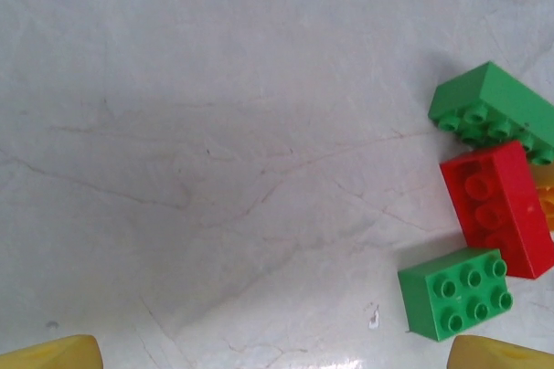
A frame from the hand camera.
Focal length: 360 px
[request] Would cropping away the right half of this picture keep the glossy red brick at x=489, y=180 in view?
[reply] No
[request] If the gripper ignored the item closer to the image's top edge, which of the glossy red brick at x=489, y=180 or the green brick at x=452, y=292 would it pick?
[reply] The green brick
[request] If the hand sits mid-frame, which side of it, right or left, has less room to spare because of the green brick at x=452, y=292?
[reply] Right
[request] Between the glossy red brick at x=489, y=180 and the image centre, which has the smaller pixel x-coordinate, the centre or the object?
[reply] The centre
